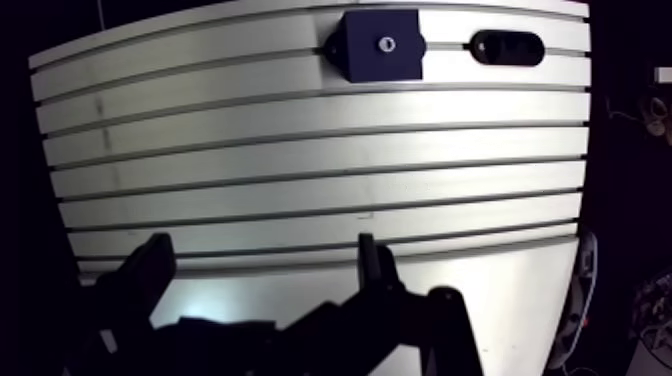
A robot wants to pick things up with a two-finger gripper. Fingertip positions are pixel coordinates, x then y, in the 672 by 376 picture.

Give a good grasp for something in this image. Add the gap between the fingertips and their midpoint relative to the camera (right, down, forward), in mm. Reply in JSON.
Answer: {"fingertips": [[506, 23], [508, 73]], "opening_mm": 65, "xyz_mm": [217, -185, 412]}

